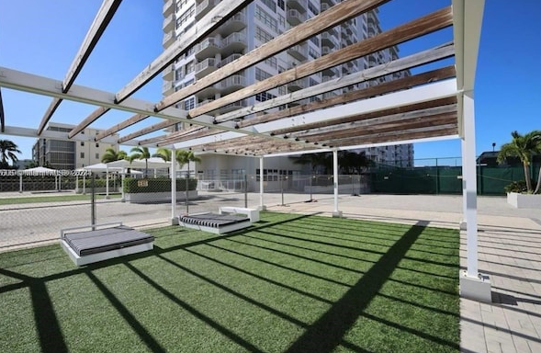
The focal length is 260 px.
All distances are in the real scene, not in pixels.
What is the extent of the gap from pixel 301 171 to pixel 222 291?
40119 mm

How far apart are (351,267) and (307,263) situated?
2.78 feet

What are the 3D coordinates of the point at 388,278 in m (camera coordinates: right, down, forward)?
(2.01, 1.75, 4.55)

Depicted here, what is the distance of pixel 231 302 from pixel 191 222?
5660 mm

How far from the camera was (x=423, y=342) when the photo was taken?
286 centimetres

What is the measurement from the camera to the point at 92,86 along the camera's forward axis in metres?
4.24

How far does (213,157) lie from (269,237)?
100 feet

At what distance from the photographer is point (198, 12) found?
118 feet

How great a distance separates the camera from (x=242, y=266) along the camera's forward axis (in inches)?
204

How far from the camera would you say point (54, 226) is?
971 centimetres

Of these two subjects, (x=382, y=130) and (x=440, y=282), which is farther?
(x=382, y=130)

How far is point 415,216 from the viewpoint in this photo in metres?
11.5

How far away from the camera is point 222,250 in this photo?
6302 millimetres

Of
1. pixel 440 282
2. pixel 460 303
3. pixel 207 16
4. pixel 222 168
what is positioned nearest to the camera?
pixel 207 16

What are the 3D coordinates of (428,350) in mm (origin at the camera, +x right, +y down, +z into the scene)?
(1612, 1778, 2727)

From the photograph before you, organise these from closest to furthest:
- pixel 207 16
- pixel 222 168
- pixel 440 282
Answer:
1. pixel 207 16
2. pixel 440 282
3. pixel 222 168

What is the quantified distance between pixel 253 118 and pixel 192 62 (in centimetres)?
3736

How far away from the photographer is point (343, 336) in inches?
116

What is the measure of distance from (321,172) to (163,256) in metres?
42.3

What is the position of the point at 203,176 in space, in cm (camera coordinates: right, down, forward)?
(-968, 8, 3798)

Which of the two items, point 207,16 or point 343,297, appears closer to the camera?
point 207,16

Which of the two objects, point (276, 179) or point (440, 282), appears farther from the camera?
point (276, 179)

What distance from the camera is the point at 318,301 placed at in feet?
12.3
